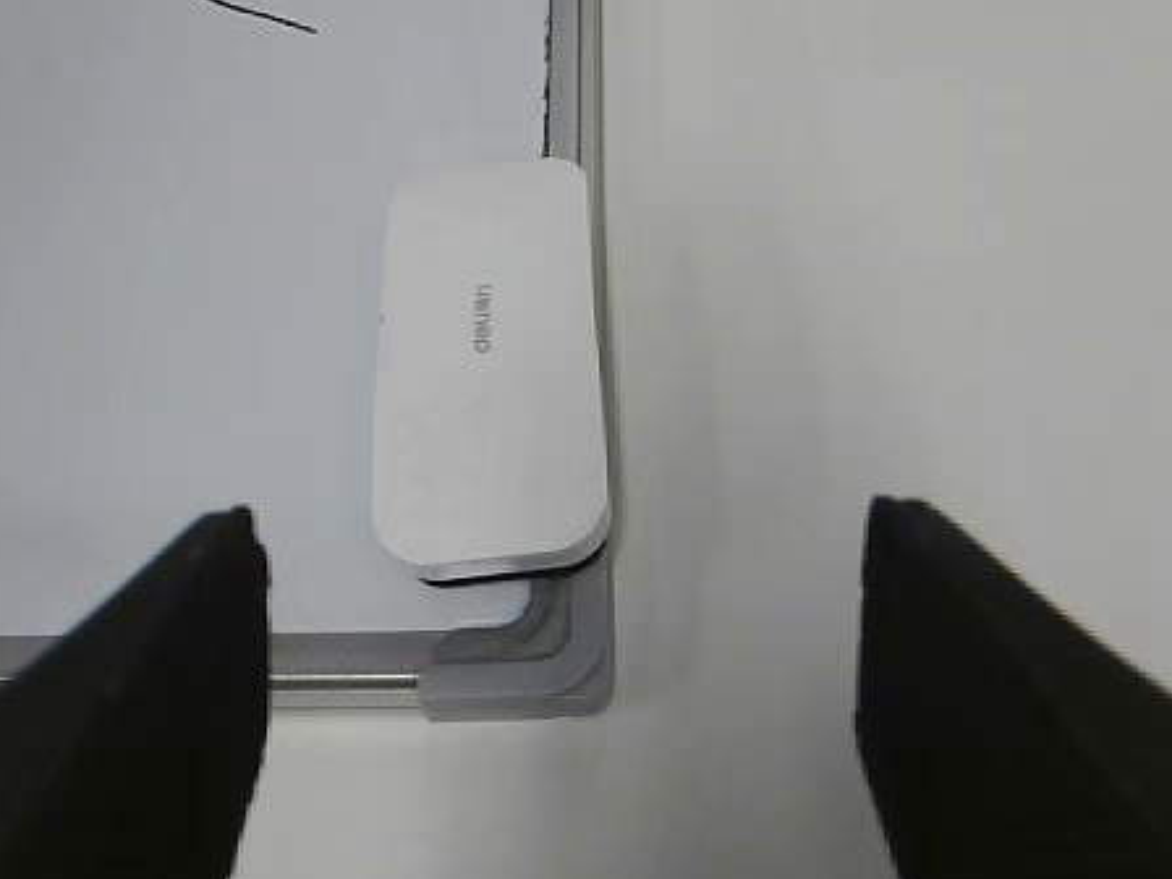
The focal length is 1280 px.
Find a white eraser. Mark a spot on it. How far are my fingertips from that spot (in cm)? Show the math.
Where the fingertips would meet: pixel (558, 593), depth: about 12.1 cm
White eraser: pixel (487, 404), depth: about 33.0 cm
Ahead = object depth - fingertip depth = 33.0 - 12.1 = 20.9 cm
Right of the fingertips: about -2.0 cm
Down from the fingertips: about -0.5 cm
Distance = sqrt(ahead^2 + right^2 + down^2) = sqrt(20.9^2 + (-2.0)^2 + (-0.5)^2) = 21.0 cm
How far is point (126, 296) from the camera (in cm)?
40.2
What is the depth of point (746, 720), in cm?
32.1
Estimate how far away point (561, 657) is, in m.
0.317
